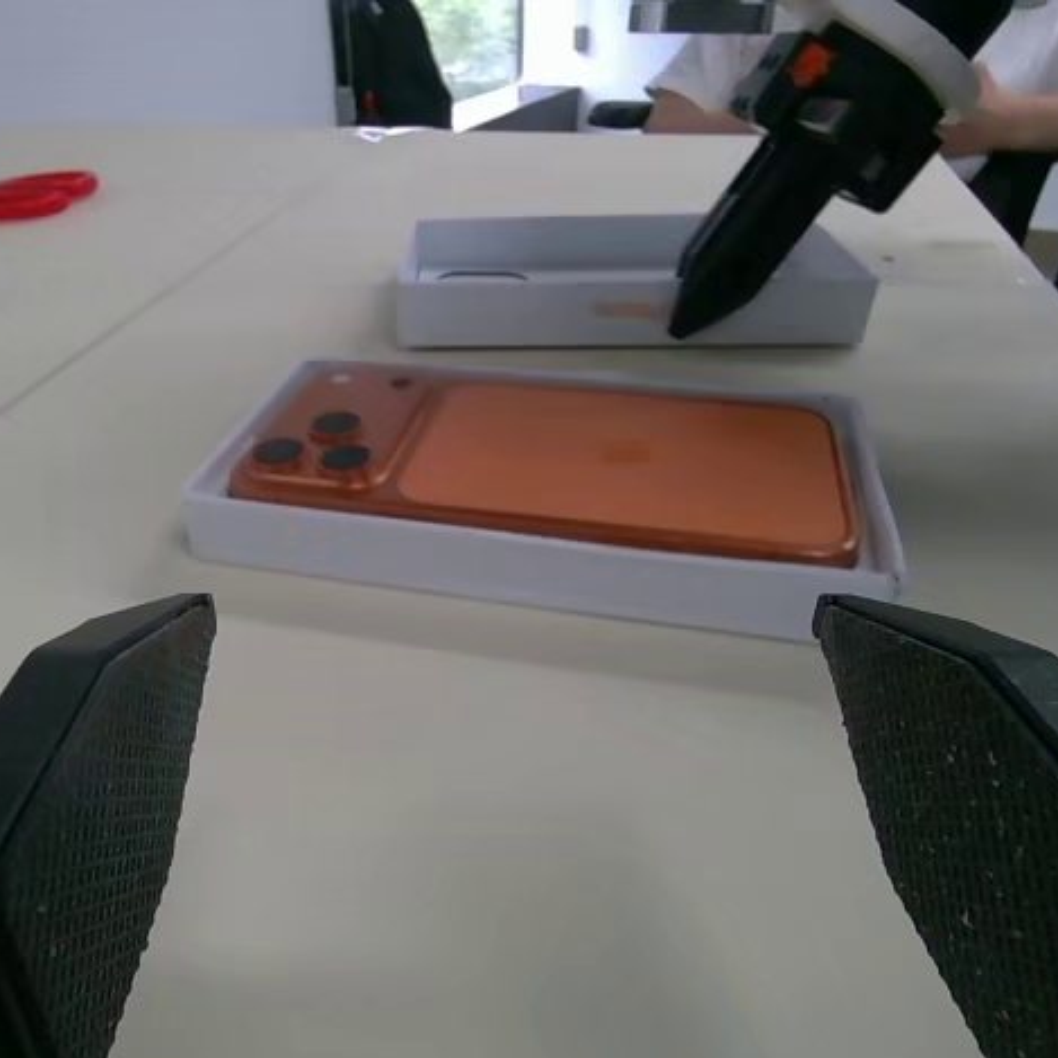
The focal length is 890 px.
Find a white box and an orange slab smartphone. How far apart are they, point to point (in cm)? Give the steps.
White box: at (450, 294), depth ≈ 34.2 cm
Orange slab smartphone: at (585, 463), depth ≈ 24.0 cm
Difference across the image ≈ 8.2 cm
Depth difference = 34.2 - 24.0 = 10.2 cm
Total distance = √(difference across the image² + depth difference²) = √(8.2² + 10.2²) = 13.1 cm
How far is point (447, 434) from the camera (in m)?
0.255
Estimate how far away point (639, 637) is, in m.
0.212
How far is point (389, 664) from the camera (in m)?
0.208
